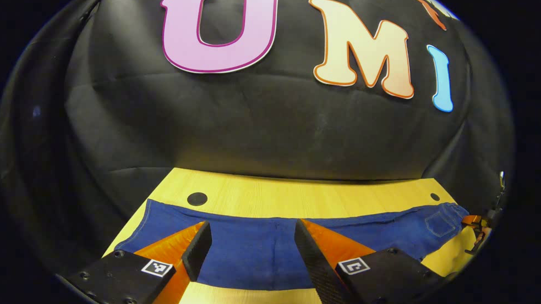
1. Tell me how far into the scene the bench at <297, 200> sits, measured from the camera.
Looks like 0.453 meters.
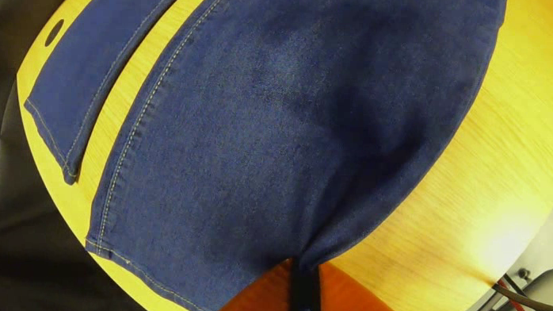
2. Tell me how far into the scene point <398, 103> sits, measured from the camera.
Looks like 0.102 meters.
